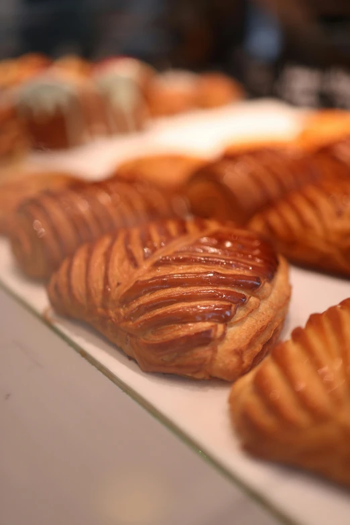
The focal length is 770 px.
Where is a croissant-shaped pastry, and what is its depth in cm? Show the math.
Location: (179, 295)
Endpoints: (50, 279), (285, 309)
Span in the image = sqrt((285 - 50)^2 + (309 - 279)^2) = 237 px
Real span ≈ 11.5 cm
Depth = focal length * real span / span in the image = 770 * 11.5 / 237 = 37.4 cm
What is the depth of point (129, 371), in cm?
36.7
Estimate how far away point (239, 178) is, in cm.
49.5
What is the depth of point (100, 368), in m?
0.370
